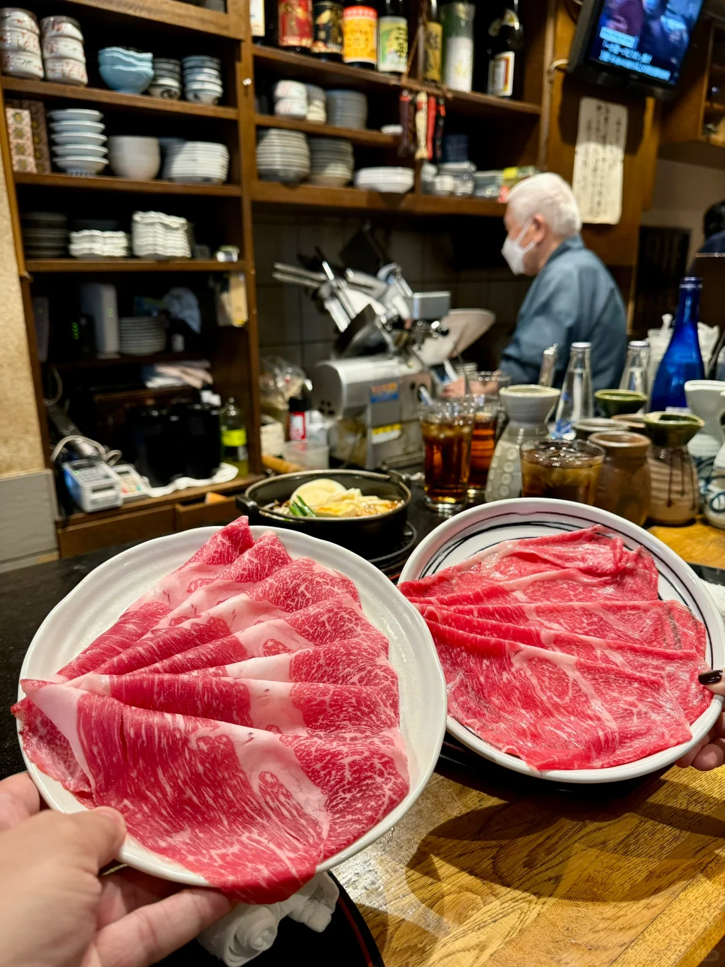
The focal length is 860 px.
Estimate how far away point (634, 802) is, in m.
0.594
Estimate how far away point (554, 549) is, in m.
0.723
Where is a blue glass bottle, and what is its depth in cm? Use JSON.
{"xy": [681, 352], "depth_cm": 114.3}
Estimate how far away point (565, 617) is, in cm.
65.3
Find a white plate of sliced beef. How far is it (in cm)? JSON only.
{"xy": [235, 707], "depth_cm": 51.2}
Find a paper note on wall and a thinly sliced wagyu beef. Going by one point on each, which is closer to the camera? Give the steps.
Paper note on wall: pixel (600, 160), depth: about 216.1 cm
Thinly sliced wagyu beef: pixel (229, 789), depth: about 49.3 cm
Comparison: 49.3 < 216.1
Closer: thinly sliced wagyu beef
